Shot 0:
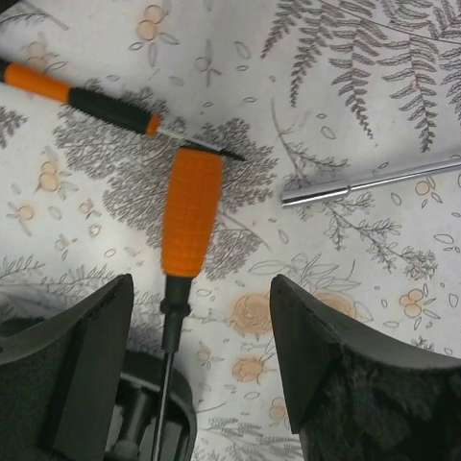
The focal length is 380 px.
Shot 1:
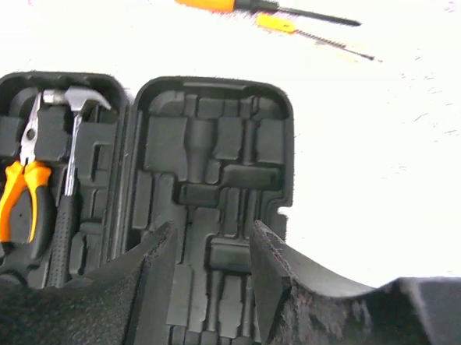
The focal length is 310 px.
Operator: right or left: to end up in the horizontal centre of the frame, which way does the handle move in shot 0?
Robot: right
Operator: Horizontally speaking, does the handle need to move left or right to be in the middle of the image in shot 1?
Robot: right
